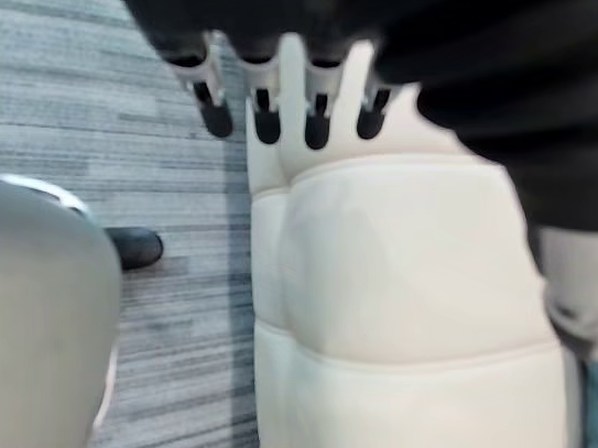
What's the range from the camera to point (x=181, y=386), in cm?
56.6 centimetres
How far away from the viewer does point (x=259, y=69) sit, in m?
0.127 metres
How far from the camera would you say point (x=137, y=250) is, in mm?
541 millimetres
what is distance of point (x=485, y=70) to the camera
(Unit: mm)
77 millimetres
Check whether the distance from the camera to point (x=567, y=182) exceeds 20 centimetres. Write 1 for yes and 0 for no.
0
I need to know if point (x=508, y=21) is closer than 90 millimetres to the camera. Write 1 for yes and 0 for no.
1
